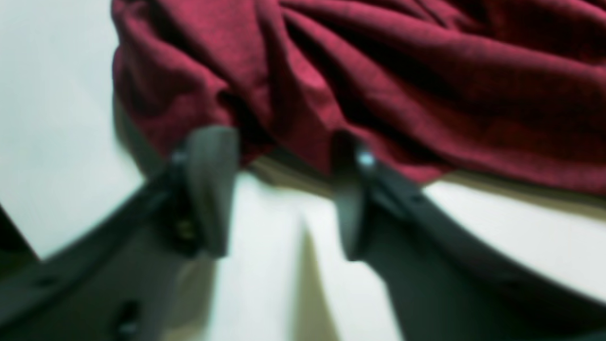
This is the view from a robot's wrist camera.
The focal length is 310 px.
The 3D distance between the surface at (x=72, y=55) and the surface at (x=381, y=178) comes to 16.9 cm.
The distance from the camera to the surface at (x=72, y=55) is 15.4 cm.
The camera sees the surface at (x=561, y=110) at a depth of 14.4 cm.
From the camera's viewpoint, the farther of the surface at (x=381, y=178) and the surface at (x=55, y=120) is the surface at (x=55, y=120).
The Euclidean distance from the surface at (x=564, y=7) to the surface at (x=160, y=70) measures 18.0 cm.
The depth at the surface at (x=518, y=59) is 13.2 cm.
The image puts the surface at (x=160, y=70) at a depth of 11.7 cm.
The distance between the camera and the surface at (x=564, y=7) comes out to 15.0 cm.
